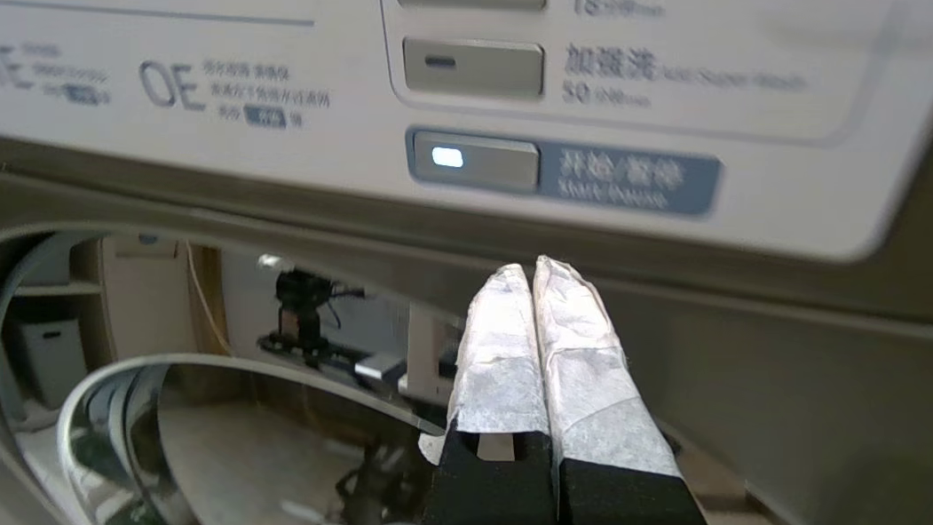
[request] Measure the lit start button near (474, 160) for me, longest side.
[reply] 3.0 cm
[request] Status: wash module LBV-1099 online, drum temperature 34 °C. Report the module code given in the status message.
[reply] The module code is LBV-1099.
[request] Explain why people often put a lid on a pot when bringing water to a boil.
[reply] A lid traps heat and steam, so the water boils faster and uses less energy.
[request] teleop here, will the lit start button near (474, 160) fit between the pads at 3 cm open?
[reply] yes
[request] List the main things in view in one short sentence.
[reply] There is an appliance control panel with buttons, a round shiny door with reflections, and two gripper fingers wrapped in whitish tape.
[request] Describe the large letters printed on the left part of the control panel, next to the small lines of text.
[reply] The large grey letters "OE" are printed there, with another partly blurred pair further left.
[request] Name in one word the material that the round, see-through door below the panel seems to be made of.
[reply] Glass
